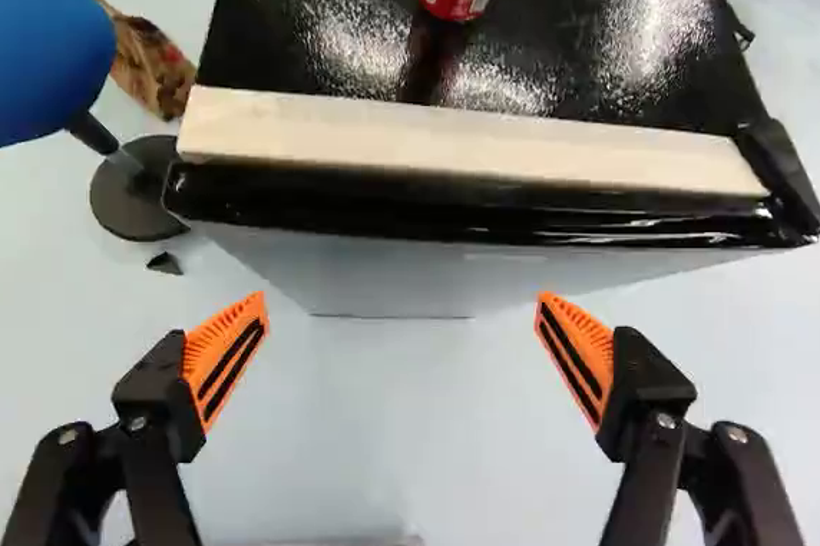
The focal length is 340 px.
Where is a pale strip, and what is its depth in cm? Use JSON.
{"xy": [230, 123], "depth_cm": 22.2}
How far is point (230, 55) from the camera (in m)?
0.24
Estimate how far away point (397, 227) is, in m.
0.23
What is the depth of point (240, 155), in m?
0.21
